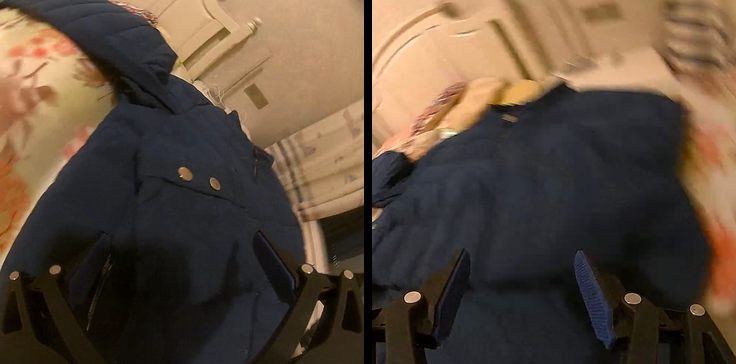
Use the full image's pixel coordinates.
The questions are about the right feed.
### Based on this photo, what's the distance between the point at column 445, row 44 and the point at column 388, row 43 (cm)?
Approximately 46.3 cm.

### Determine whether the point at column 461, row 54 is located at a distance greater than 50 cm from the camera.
Yes.

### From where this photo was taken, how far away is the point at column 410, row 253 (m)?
Approximately 0.235 m.

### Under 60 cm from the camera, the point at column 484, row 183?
Yes.

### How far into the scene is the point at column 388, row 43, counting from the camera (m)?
Approximately 0.959 m.

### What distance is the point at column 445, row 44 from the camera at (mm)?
Approximately 971 mm.

